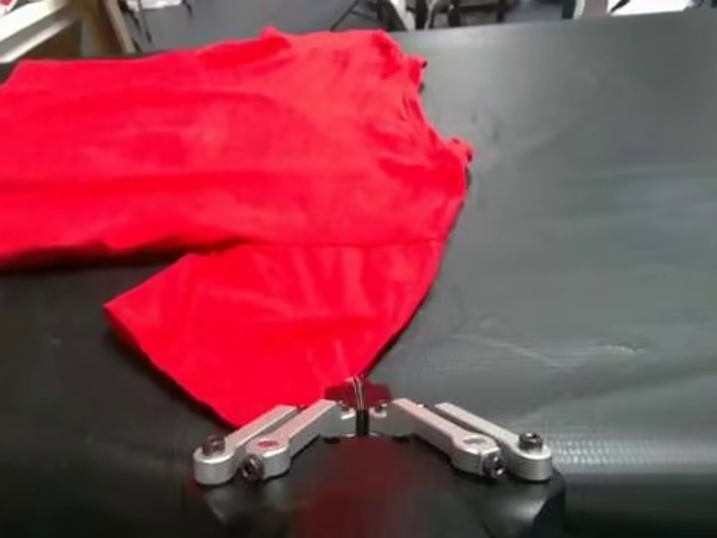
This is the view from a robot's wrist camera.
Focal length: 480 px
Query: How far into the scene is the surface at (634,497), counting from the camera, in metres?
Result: 0.203 m
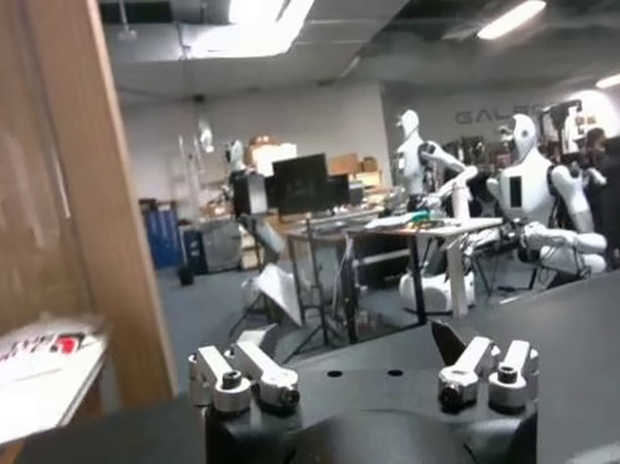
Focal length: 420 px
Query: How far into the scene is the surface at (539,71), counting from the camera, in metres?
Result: 6.385 m
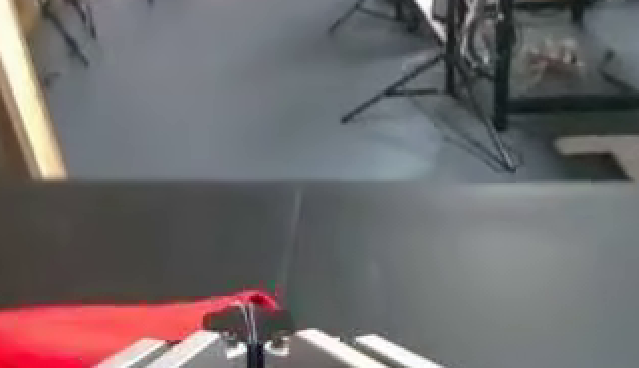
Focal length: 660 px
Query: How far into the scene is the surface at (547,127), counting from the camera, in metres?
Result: 2.188 m
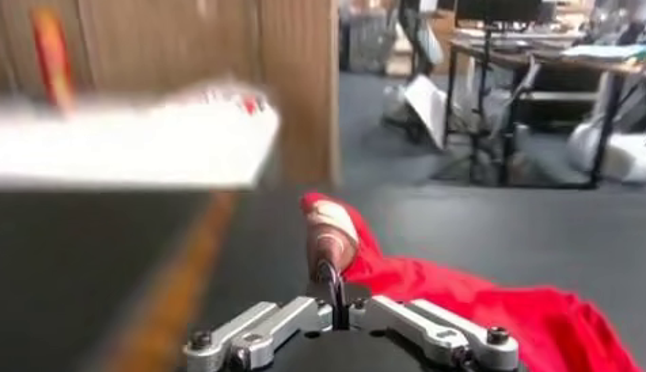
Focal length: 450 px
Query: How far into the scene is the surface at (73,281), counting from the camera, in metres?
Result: 0.400 m
